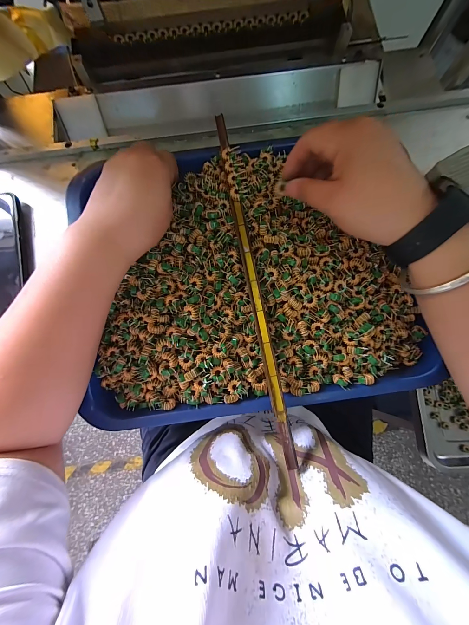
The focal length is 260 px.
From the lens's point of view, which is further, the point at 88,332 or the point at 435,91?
the point at 435,91

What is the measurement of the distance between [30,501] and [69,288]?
14.6cm

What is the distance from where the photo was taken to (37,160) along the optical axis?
1.109 feet

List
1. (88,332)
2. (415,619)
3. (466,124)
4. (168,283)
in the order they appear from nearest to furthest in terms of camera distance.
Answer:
(415,619), (88,332), (168,283), (466,124)

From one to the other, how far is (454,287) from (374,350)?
104 millimetres

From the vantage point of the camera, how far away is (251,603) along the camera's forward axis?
0.481ft

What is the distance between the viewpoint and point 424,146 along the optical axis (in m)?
0.34

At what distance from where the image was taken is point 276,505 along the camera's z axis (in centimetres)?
19.6

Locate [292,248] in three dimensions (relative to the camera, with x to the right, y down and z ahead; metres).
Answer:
(0.058, -0.064, 0.258)

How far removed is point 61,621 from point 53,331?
16.6cm

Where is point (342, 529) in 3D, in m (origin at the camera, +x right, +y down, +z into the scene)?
(0.069, 0.138, 0.165)

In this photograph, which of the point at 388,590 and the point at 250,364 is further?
the point at 250,364

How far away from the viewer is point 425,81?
36.4 centimetres

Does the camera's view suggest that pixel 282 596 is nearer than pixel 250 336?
Yes

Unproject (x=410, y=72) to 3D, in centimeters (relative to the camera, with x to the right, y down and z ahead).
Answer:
(24.8, -33.9, 36.3)

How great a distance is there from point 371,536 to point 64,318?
0.838 ft

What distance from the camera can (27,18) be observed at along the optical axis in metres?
0.37

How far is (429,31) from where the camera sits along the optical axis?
1.215 feet

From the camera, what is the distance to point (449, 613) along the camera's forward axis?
130 millimetres

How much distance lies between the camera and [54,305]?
0.19m

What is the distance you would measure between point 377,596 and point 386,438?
3.709 ft

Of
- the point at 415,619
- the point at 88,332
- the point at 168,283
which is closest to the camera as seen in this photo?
the point at 415,619

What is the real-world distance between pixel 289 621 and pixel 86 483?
1197 millimetres
